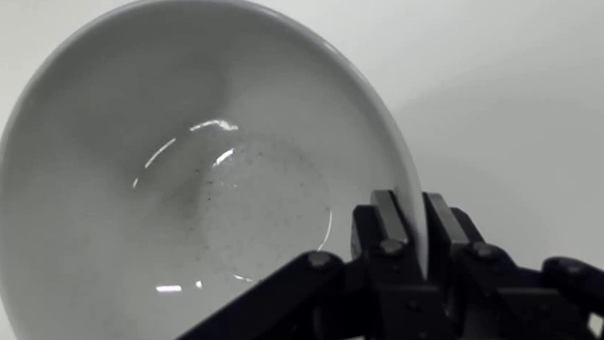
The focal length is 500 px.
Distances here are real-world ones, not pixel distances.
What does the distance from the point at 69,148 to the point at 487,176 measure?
233mm

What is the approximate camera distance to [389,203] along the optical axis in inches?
6.19

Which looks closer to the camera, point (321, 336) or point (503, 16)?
point (321, 336)

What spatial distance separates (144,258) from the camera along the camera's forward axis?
0.703 feet

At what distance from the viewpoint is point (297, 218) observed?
21.8cm

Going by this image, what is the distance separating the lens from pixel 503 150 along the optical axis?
0.306 m

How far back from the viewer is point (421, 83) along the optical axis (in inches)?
12.33

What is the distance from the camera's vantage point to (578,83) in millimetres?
306

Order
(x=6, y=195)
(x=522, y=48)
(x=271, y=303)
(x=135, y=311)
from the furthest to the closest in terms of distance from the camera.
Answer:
(x=522, y=48) → (x=135, y=311) → (x=6, y=195) → (x=271, y=303)

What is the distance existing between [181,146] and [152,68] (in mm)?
43

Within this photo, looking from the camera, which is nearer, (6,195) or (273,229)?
(6,195)

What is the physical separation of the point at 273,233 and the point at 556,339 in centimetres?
14.4

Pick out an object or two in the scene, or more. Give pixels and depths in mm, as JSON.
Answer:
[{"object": "bowl", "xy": [176, 196], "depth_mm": 223}]

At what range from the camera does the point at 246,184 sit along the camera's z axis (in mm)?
222

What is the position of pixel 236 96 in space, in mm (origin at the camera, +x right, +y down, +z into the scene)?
(-27, -30, 204)

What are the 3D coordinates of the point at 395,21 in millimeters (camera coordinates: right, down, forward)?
(59, -94, 317)

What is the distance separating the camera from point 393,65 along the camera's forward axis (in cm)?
31.6

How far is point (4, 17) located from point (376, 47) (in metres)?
0.254
